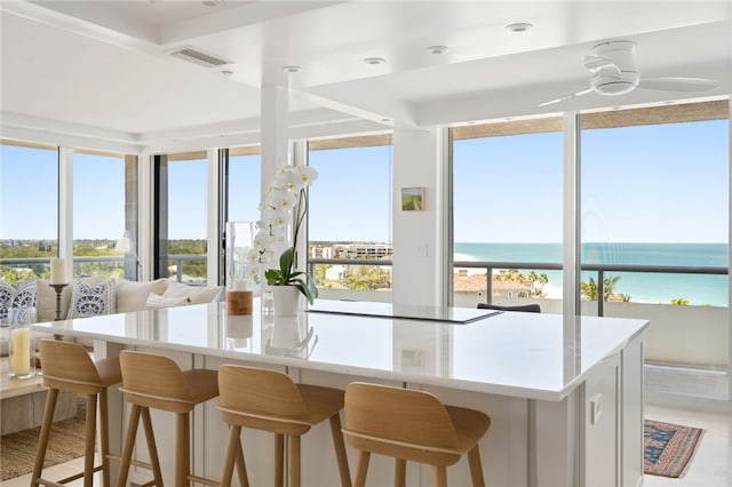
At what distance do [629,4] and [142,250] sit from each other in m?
7.04

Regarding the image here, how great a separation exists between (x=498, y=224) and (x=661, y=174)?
1499 millimetres

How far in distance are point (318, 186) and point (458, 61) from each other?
365 cm

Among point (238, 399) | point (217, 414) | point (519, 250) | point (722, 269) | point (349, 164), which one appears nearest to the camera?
point (238, 399)

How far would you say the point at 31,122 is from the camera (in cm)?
680

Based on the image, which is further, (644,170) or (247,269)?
(644,170)

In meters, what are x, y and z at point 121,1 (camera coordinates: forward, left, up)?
(3.15, 1.24, 1.23)

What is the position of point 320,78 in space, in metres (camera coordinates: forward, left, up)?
(4.10, 0.30, 1.09)

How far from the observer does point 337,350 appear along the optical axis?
2.18 m

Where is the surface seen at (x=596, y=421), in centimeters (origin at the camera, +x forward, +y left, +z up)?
(212, -79, -61)

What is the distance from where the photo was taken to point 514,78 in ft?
15.8

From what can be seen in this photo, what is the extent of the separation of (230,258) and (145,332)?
722 millimetres

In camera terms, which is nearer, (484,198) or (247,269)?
(247,269)

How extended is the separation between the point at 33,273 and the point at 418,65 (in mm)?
5494

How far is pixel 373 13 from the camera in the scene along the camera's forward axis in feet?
9.59

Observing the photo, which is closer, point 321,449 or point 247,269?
point 321,449

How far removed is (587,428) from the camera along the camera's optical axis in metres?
1.99

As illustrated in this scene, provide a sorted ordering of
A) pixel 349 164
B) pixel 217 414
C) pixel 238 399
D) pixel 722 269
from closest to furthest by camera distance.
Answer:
pixel 238 399 < pixel 217 414 < pixel 722 269 < pixel 349 164

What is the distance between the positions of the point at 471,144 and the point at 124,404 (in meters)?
4.16

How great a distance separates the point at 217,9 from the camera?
3.22m

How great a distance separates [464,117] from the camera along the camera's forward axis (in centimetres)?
554

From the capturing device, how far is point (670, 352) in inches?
196

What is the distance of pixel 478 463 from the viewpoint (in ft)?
6.18
